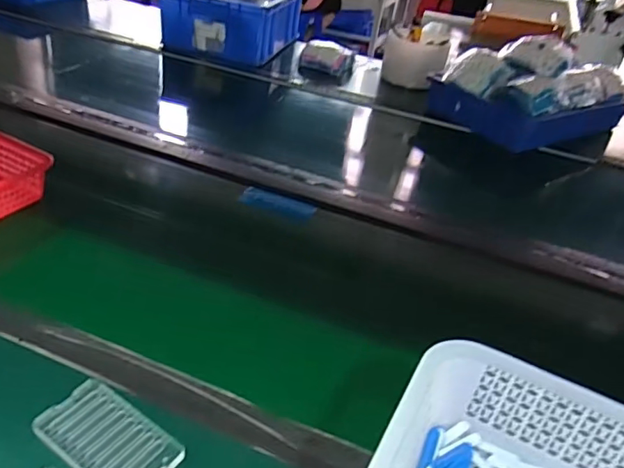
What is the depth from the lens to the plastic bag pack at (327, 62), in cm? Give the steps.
Opposite edges: (300, 54), (352, 70)
Actual span parallel to the image plane ≈ 15.1 cm
Span in pixels = √((352 − 300)² + (70 − 54)²) = 54 px
Focal length ≈ 530 px
Distance = focal length × actual span / span in pixels = 530 × 15.1 / 54 = 148.2 cm
